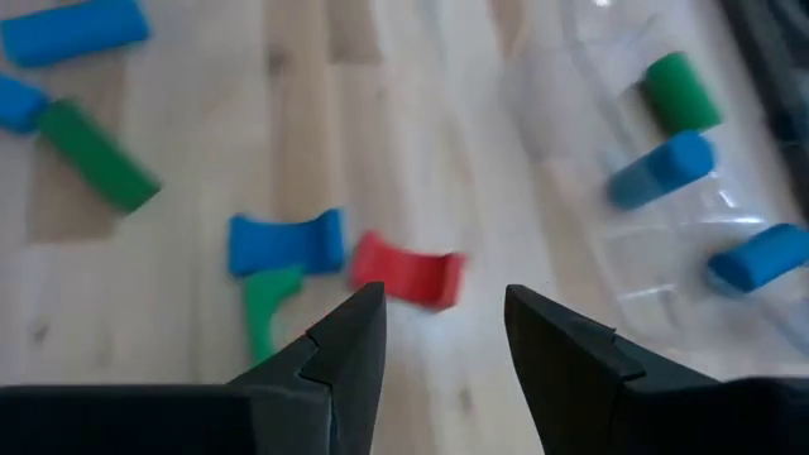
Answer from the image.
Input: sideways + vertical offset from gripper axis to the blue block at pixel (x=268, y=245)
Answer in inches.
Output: 3.7 left and 1.4 down
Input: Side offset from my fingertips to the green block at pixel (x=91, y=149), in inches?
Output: 7.7 left
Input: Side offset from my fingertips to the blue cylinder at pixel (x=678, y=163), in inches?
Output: 5.6 right
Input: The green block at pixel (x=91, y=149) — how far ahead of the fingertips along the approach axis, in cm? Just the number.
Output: 13.5
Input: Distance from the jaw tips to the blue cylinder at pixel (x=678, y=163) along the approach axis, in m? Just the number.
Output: 0.140
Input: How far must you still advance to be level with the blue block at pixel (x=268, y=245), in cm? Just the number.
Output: 11.8
